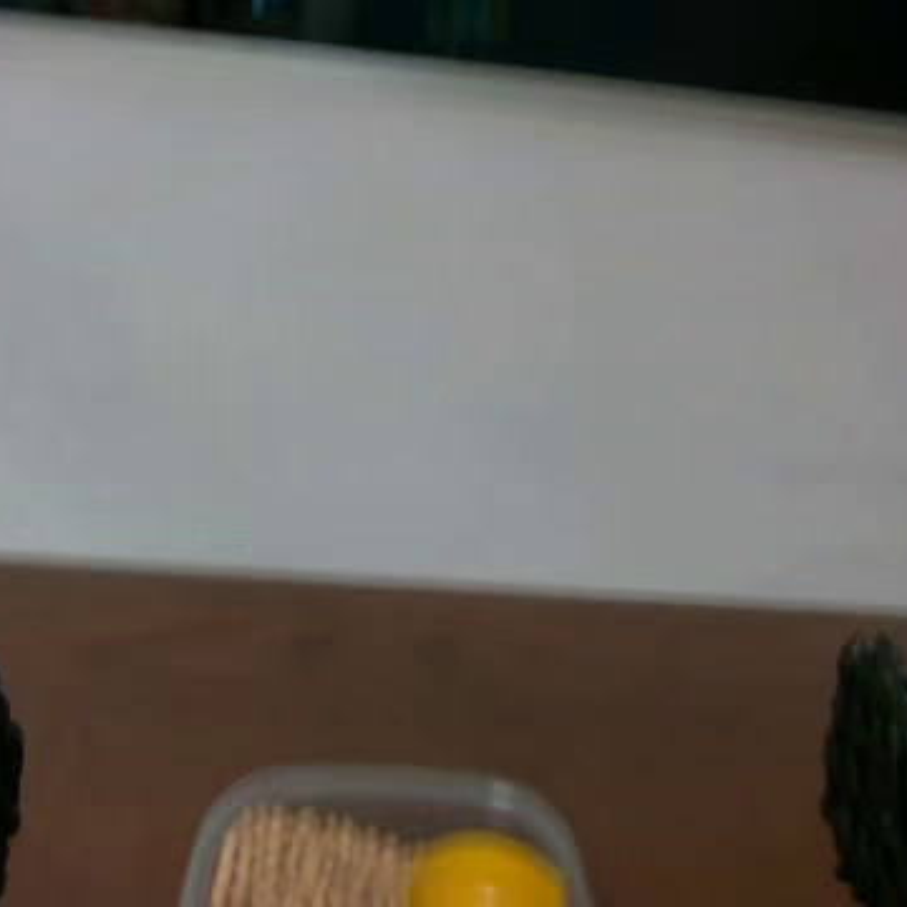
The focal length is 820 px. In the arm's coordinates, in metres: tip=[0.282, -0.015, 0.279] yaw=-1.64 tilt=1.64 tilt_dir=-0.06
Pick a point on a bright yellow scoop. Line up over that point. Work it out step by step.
Bright yellow scoop: at (482, 870)
Where the gripper would land: below the image
Offset right in the image ≈ 0.049 m
Offset up in the image ≈ 0.185 m
Image right, in the arm's axes = (cos(yaw), sin(yaw)) = (cos(-1.64), sin(-1.64)) = (-0.069, -0.998)
Image up, in the arm's axes = (-sin(yaw), cos(yaw)) = (0.998, -0.069)
Move = offset right · image right + offset up · image up = 0.049 · (-0.069, -0.998) + 0.185 · (0.998, -0.069) = (0.181, -0.062) m
Goal = tip + move = (0.282, -0.015) + (0.181, -0.062) = (0.463, -0.077) m
Distance to move = √(0.181² + (-0.062)²) = 0.191 m
Already lined up (within 0.02 m)? 0.191 ≥ 0.02, so no
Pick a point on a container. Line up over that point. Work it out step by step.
Container: at (409, 802)
Where the gripper would land: below the image
Offset right in the image ≈ 0.017 m
Offset up in the image ≈ 0.216 m
Image right, in the arm's axes = (cos(yaw), sin(yaw)) = (cos(-1.64), sin(-1.64)) = (-0.069, -0.998)
Image up, in the arm's axes = (-sin(yaw), cos(yaw)) = (0.998, -0.069)
Move = offset right · image right + offset up · image up = 0.017 · (-0.069, -0.998) + 0.216 · (0.998, -0.069) = (0.214, -0.032) m
Goal = tip + move = (0.282, -0.015) + (0.214, -0.032) = (0.496, -0.047) m
Distance to move = √(0.214² + (-0.032)²) = 0.216 m
Already lined up (within 0.02 m)? 0.216 ≥ 0.02, so no
